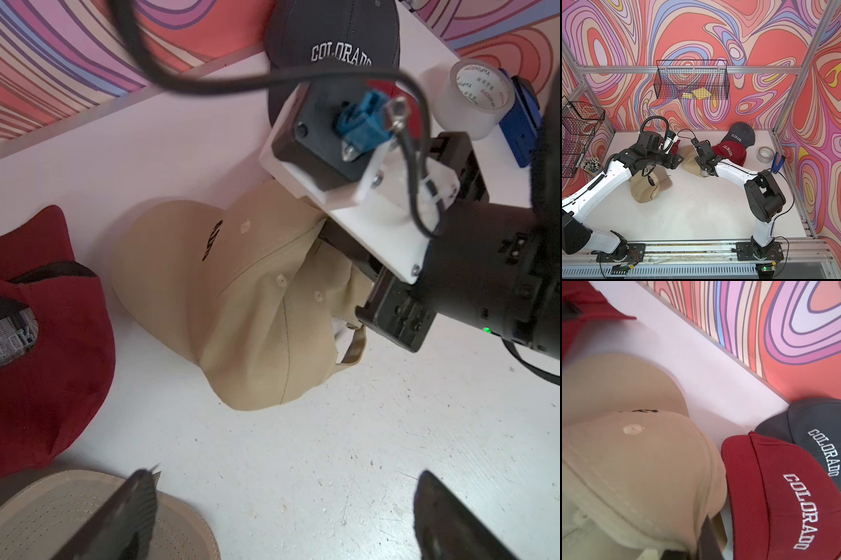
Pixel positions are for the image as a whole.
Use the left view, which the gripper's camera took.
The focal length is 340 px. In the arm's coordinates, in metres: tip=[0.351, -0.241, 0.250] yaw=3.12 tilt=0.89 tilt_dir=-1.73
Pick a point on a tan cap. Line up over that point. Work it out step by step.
Tan cap: pixel (237, 315)
Spot straight below the gripper: (239, 466)
Error right in the image ~ -0.010 m
Error up in the image ~ 0.090 m
Image right, in the arm's axes = (cos(yaw), sin(yaw)) = (cos(3.12), sin(3.12)) = (-1.000, 0.022)
Image up, in the arm's axes = (-sin(yaw), cos(yaw)) = (-0.022, -1.000)
Move = error right * image right + error up * image up = -0.010 * (-1.000, 0.022) + 0.090 * (-0.022, -1.000) = (0.008, -0.090) m
Target = tip + move = (0.351, -0.241) + (0.008, -0.090) = (0.359, -0.331) m
Distance to move = sqrt(0.008**2 + (-0.090)**2) = 0.090 m
Lined up before the move (within 0.02 m)? 0.090 >= 0.02, so no
